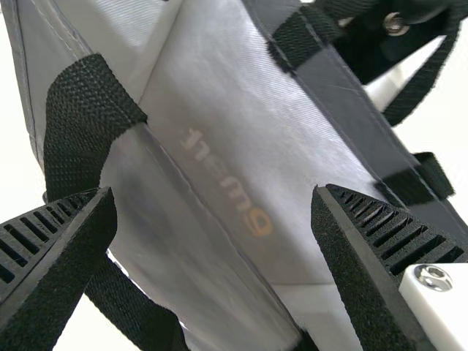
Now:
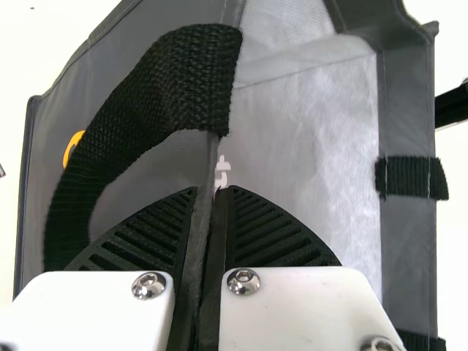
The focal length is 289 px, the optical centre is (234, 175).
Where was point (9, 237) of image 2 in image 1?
out of view
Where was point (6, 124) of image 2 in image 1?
out of view
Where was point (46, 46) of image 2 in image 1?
out of view
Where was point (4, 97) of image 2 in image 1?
out of view
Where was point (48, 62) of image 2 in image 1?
out of view
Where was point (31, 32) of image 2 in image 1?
out of view
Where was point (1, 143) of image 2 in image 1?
out of view
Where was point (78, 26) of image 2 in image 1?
out of view
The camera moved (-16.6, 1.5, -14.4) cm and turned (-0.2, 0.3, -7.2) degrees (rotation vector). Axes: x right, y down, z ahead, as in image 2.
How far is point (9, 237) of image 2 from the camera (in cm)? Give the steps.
Match in image 1: out of view, so can't triangulate
Estimated depth ≈ 38.5 cm
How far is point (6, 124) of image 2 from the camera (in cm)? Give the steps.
Match in image 1: out of view, so can't triangulate
Estimated depth ≈ 41.2 cm
